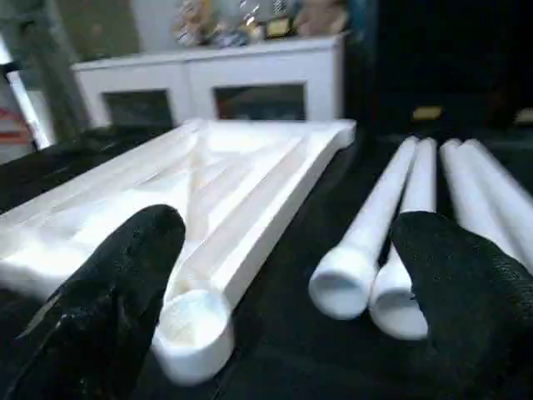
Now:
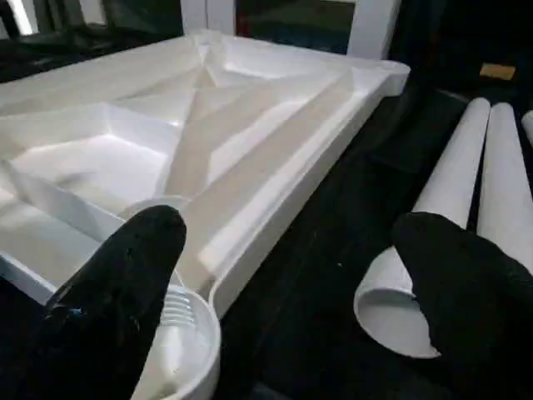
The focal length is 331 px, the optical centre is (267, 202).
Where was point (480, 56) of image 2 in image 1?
[412, 103]
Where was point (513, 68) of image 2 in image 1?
[439, 109]
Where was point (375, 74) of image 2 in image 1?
[327, 134]
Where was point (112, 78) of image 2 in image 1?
[129, 171]
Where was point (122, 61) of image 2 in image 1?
[134, 157]
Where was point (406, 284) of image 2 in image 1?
[335, 267]
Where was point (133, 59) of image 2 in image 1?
[143, 154]
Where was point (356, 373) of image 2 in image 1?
[316, 327]
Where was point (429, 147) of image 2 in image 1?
[370, 182]
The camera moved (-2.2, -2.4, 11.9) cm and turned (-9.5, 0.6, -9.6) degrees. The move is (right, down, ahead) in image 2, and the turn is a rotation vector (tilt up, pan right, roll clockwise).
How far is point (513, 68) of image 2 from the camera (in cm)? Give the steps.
Match in image 1: (439, 109)
Lens distortion: small
Without the rotation = (439, 109) rotated by (9.5, -0.6, 9.6) degrees = (462, 80)
Disparity in x = 462 - 513 = -51 px
Pixels from centre = 462 - 267 = 195 px
Depth = (focal length * move right - pixels from centre * move ahead) / disparity = (331 * (-2.2) - 195 * 11.9) / (-51) = (-728.2 - 2320.5) / (-51) = -3048.7 / (-51) = 59.8 cm
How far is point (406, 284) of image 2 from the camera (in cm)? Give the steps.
Match in image 1: (335, 267)
Lens distortion: small
Without the rotation = (335, 267) rotated by (9.5, -0.6, 9.6) degrees = (323, 221)
Disparity in x = 323 - 406 = -83 px
Pixels from centre = 323 - 267 = 56 px
Depth = (focal length * move right - pixels from centre * move ahead) / disparity = (331 * (-2.2) - 56 * 11.9) / (-83) = (-728.2 - 666.4) / (-83) = -1394.6 / (-83) = 16.8 cm
